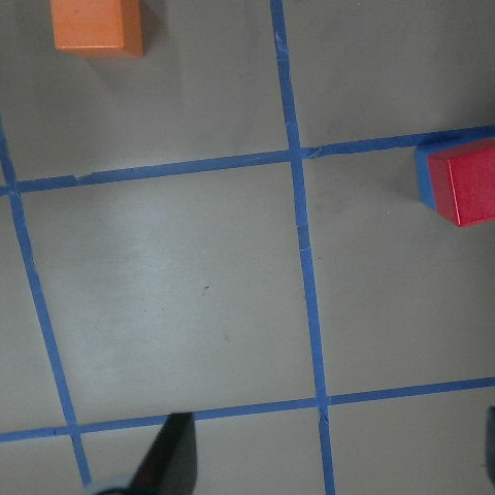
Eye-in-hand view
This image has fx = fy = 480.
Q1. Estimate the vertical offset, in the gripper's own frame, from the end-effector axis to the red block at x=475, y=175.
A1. Offset is 90 millimeters up.

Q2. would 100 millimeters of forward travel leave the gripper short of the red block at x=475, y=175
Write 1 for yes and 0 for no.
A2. 1

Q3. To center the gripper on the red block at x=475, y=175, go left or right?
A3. It's right for the red block at x=475, y=175.

